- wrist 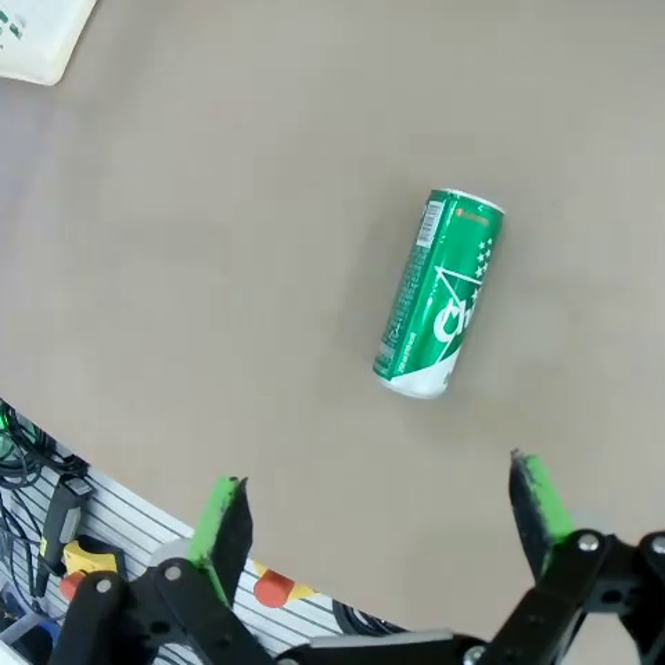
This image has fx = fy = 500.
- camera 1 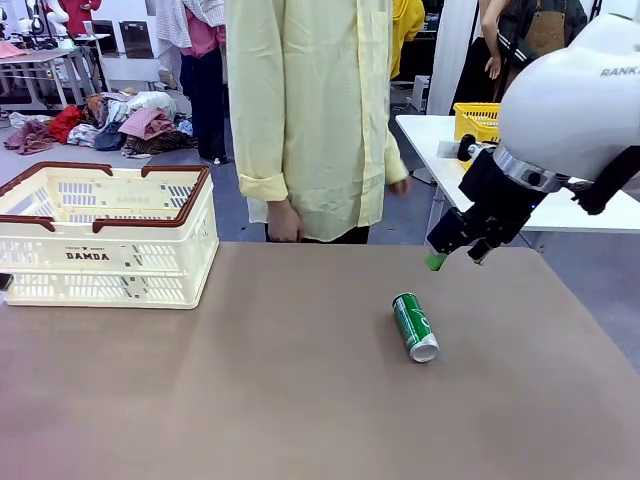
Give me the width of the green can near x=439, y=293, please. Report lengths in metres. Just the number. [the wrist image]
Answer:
0.050
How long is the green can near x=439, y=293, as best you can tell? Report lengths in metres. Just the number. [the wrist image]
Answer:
0.133
